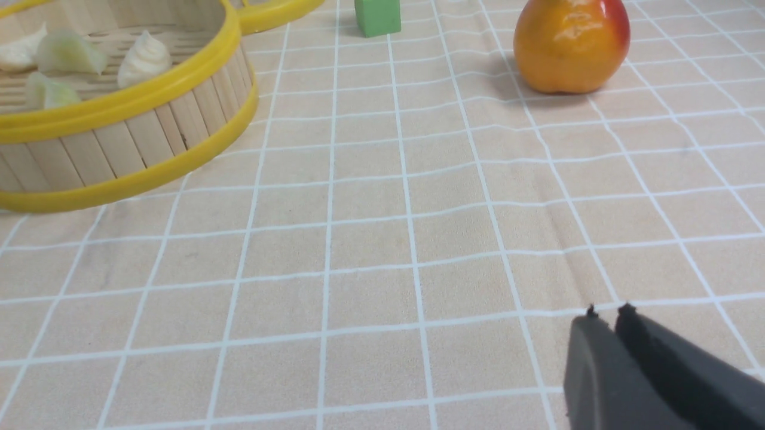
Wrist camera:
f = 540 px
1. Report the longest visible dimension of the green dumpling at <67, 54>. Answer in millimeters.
52 millimeters
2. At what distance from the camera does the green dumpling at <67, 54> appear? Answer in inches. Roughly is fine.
17 inches
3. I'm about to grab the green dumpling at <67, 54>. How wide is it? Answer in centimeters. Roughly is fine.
3 centimeters
